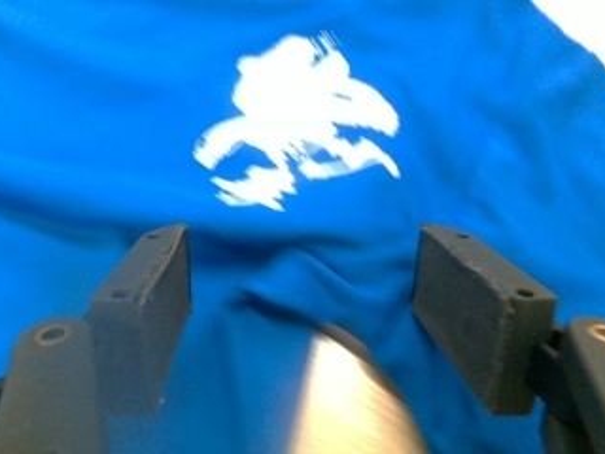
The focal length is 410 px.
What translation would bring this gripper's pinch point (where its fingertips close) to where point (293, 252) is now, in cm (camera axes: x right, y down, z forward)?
(-0.1, 0.0, -1.0)

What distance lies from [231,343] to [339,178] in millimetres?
58

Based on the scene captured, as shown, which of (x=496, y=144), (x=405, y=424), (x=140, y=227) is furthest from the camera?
(x=496, y=144)

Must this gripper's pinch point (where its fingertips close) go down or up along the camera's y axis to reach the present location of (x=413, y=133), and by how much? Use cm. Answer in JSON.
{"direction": "up", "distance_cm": 3.7}

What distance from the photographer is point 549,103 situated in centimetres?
15.1

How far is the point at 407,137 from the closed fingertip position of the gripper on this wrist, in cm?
5.5

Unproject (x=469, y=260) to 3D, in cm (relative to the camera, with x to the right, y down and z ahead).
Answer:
(3.2, 0.6, 8.2)

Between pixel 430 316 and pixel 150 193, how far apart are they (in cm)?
7.9

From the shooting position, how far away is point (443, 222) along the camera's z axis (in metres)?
0.118

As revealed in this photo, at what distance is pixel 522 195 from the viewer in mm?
124

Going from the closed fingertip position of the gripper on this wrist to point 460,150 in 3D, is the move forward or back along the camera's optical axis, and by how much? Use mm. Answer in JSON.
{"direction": "forward", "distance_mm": 19}

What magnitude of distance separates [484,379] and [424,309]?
0.021 metres

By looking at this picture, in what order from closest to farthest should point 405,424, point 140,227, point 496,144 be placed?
1. point 405,424
2. point 140,227
3. point 496,144

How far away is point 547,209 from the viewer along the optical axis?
0.121 metres

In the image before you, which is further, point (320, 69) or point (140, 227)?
point (320, 69)

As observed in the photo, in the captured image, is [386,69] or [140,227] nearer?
[140,227]

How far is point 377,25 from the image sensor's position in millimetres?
167

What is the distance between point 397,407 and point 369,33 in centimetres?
13.8

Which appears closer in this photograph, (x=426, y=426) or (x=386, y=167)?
(x=426, y=426)

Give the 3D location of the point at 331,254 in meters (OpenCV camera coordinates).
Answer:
(0.007, 0.007, 0.104)

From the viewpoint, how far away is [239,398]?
88mm

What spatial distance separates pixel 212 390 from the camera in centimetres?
8.9

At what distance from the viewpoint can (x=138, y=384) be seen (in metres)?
0.065

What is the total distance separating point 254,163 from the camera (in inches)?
5.01

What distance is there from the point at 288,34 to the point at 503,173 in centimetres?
9.4

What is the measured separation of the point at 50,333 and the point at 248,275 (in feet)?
0.160

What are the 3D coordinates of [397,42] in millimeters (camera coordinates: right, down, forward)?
(37, -73, 165)
